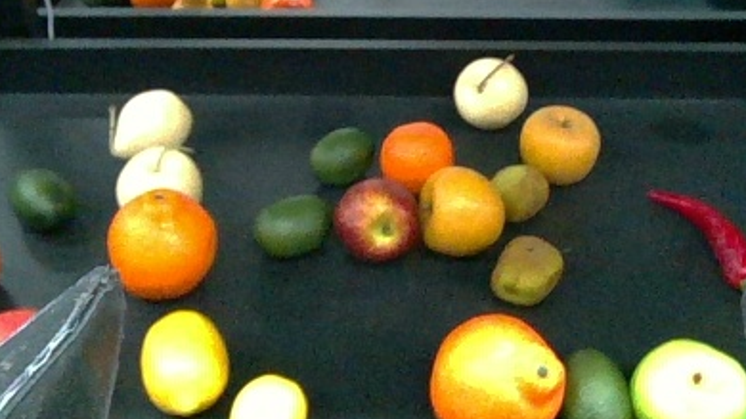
Operator: is the rounder yellow fruit at (x=188, y=360) less than 100 mm across
Robot: Yep
Operator: left or right: which way should the rounder yellow fruit at (x=188, y=360) move to be centred horizontally in the shot?
Robot: Right
